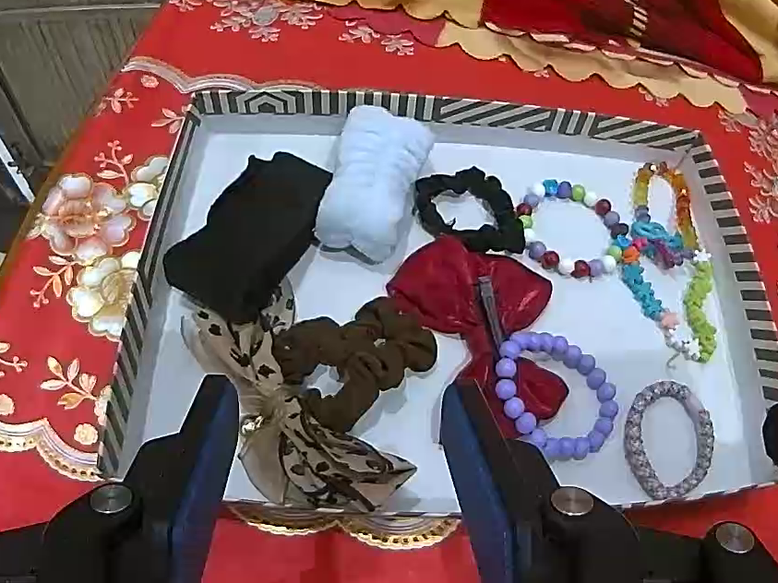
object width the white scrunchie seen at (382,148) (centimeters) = 4.1
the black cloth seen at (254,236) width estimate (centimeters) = 4.9
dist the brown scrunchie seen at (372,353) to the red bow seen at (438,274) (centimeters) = 5.6
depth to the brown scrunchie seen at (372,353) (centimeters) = 25.4
